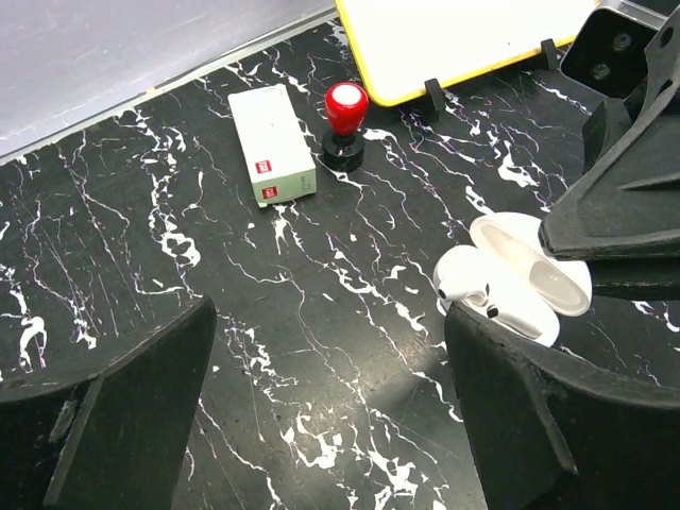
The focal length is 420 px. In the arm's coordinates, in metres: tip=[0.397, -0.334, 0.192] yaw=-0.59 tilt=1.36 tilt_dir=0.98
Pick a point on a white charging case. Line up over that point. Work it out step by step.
White charging case: at (534, 286)
Where the gripper would land: (320, 397)
Gap right in the image ≈ 0.073 m
Gap up in the image ≈ 0.007 m
Image right, in the arm's axes = (cos(yaw), sin(yaw)) = (cos(-0.59), sin(-0.59)) = (0.831, -0.556)
Image up, in the arm's axes = (-sin(yaw), cos(yaw)) = (0.556, 0.831)
Move = gap right * image right + gap up * image up = 0.073 * (0.831, -0.556) + 0.007 * (0.556, 0.831) = (0.065, -0.035) m
Goal = tip + move = (0.397, -0.334) + (0.065, -0.035) = (0.462, -0.369) m
Length of the move = sqrt(0.065^2 + (-0.035)^2) = 0.074 m
Lined up before the move (within 0.02 m)? 0.074 >= 0.02, so no
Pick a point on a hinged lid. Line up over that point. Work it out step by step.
Hinged lid: at (506, 234)
Where the gripper would land: (320, 397)
Gap right in the image ≈ 0.063 m
Gap up in the image ≈ 0.023 m
Image right, in the arm's axes = (cos(yaw), sin(yaw)) = (cos(-0.59), sin(-0.59)) = (0.831, -0.556)
Image up, in the arm's axes = (-sin(yaw), cos(yaw)) = (0.556, 0.831)
Move = gap right * image right + gap up * image up = 0.063 * (0.831, -0.556) + 0.023 * (0.556, 0.831) = (0.065, -0.016) m
Goal = tip + move = (0.397, -0.334) + (0.065, -0.016) = (0.462, -0.350) m
Length of the move = sqrt(0.065^2 + (-0.016)^2) = 0.067 m
Lined up before the move (within 0.02 m)? 0.067 >= 0.02, so no
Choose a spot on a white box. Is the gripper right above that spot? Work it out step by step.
White box: at (282, 169)
Where the gripper would land: (320, 397)
Gap right in the image ≈ -0.037 m
Gap up in the image ≈ 0.175 m
Image right, in the arm's axes = (cos(yaw), sin(yaw)) = (cos(-0.59), sin(-0.59)) = (0.831, -0.556)
Image up, in the arm's axes = (-sin(yaw), cos(yaw)) = (0.556, 0.831)
Move = gap right * image right + gap up * image up = -0.037 * (0.831, -0.556) + 0.175 * (0.556, 0.831) = (0.067, 0.166) m
Goal = tip + move = (0.397, -0.334) + (0.067, 0.166) = (0.464, -0.168) m
Length of the move = sqrt(0.067^2 + 0.166^2) = 0.179 m
Lined up (within 0.02 m)? 0.179 >= 0.02, so no
